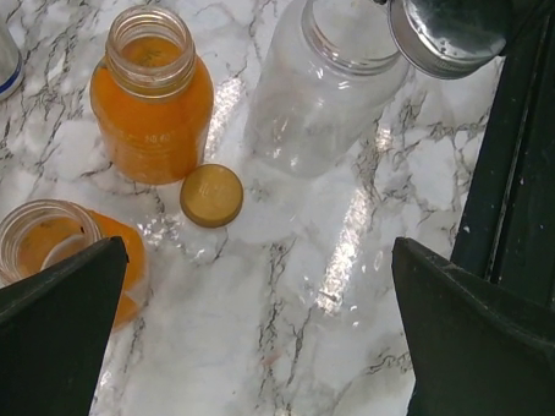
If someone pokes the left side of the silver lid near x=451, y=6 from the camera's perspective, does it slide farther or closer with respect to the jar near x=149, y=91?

Farther

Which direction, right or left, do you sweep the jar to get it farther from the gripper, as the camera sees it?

Left

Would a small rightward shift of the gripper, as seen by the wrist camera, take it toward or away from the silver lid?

Toward

